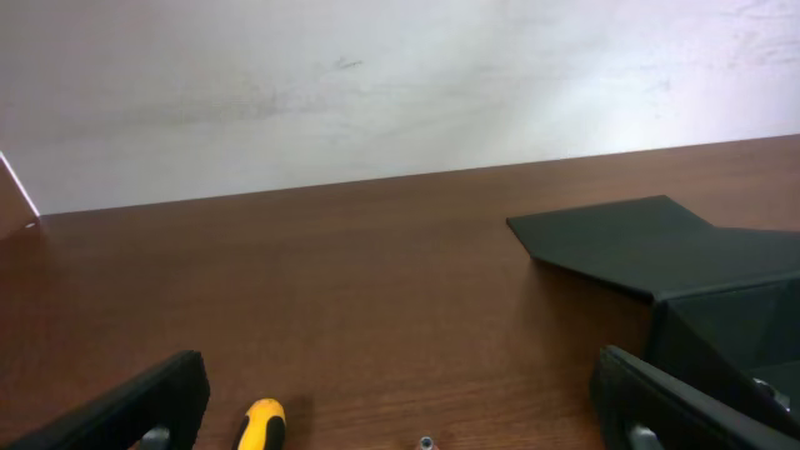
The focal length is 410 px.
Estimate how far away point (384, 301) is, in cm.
37.8
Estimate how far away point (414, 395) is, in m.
0.29
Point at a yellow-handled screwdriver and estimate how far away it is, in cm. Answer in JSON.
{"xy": [263, 431], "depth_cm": 23.7}
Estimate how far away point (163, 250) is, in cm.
50.0
